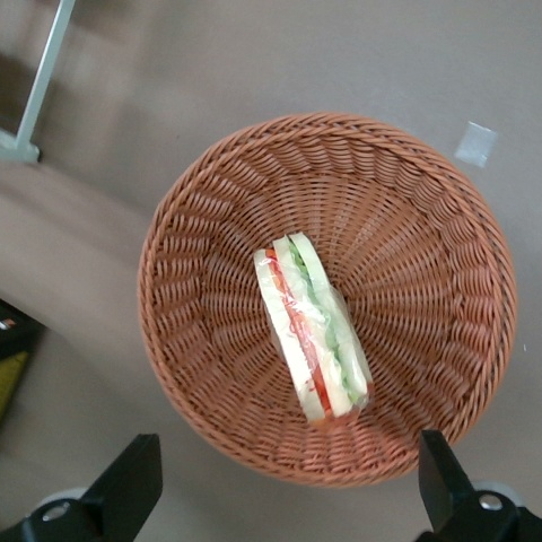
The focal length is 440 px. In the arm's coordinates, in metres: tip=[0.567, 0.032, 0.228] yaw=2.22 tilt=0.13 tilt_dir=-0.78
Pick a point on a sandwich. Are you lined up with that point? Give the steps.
Sandwich: pixel (309, 328)
Where the gripper would land: (327, 314)
Error right in the picture ≈ -0.012 m
Error up in the picture ≈ -0.009 m
Picture right, in the arm's axes = (cos(yaw), sin(yaw)) = (cos(2.22), sin(2.22)) = (-0.605, 0.797)
Picture up, in the arm's axes = (-sin(yaw), cos(yaw)) = (-0.797, -0.605)
Move = error right × picture right + error up × picture up = -0.012 × (-0.605, 0.797) + (-0.009) × (-0.797, -0.605) = (0.014, -0.004) m
Target = tip + move = (0.567, 0.032) + (0.014, -0.004) = (0.581, 0.028) m
Length of the move = √(0.014² + (-0.004)²) = 0.015 m
Lined up (within 0.02 m)? 0.015 < 0.02, so yes
